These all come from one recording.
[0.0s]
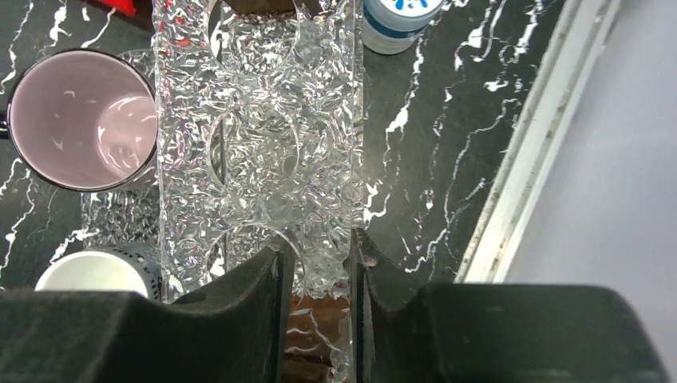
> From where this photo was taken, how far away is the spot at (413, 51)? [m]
0.323 m
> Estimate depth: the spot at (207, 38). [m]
0.130 m
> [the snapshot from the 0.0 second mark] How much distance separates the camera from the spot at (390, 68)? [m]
0.321 m
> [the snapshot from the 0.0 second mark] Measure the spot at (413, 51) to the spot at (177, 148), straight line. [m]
0.259 m
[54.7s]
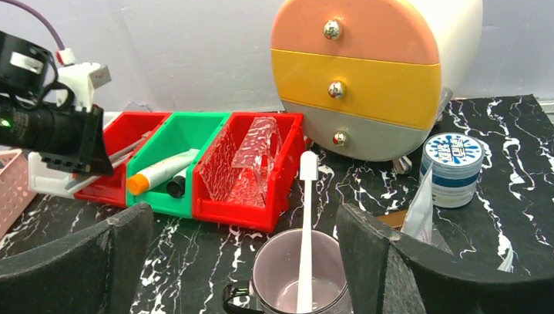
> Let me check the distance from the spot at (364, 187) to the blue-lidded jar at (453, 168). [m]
0.122 m
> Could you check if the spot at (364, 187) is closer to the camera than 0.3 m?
no
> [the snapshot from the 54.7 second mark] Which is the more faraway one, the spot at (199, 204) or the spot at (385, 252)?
the spot at (199, 204)
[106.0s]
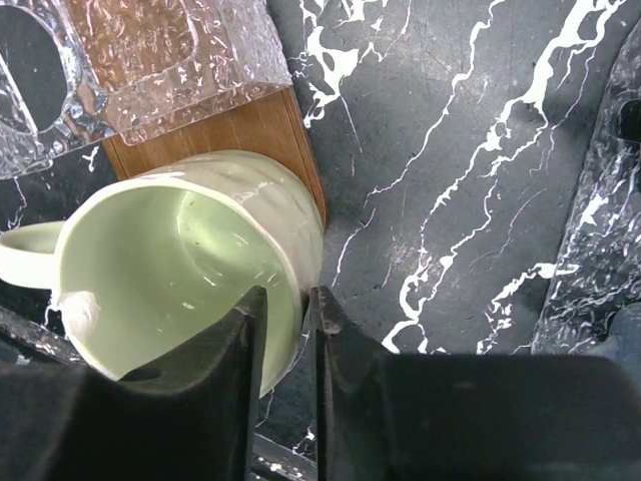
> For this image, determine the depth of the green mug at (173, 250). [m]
0.199 m
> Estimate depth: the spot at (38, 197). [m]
0.261 m
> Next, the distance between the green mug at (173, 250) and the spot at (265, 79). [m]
0.092 m
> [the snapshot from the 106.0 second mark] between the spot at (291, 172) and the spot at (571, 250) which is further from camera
the spot at (571, 250)
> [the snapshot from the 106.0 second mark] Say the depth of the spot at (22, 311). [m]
0.289 m
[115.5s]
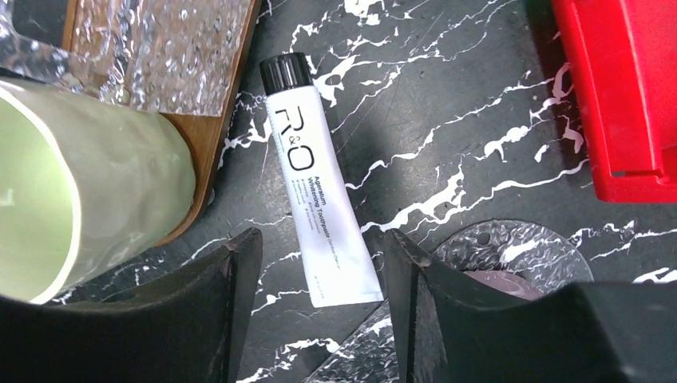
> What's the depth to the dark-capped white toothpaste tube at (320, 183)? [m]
0.200 m
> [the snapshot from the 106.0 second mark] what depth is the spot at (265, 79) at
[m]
0.150 m
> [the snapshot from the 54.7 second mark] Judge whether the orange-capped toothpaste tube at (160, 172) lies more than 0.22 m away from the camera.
yes
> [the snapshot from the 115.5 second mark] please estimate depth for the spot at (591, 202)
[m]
0.213 m
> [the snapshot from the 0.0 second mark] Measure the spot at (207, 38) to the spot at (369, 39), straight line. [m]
0.202 m
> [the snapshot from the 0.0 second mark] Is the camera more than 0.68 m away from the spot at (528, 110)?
no
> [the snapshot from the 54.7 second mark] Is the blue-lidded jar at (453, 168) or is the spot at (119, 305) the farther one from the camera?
the blue-lidded jar at (453, 168)
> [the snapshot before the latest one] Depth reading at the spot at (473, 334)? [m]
0.263 m
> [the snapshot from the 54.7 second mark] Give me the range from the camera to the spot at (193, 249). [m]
0.445 m
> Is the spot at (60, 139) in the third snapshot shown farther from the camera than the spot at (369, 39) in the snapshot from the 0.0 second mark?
no
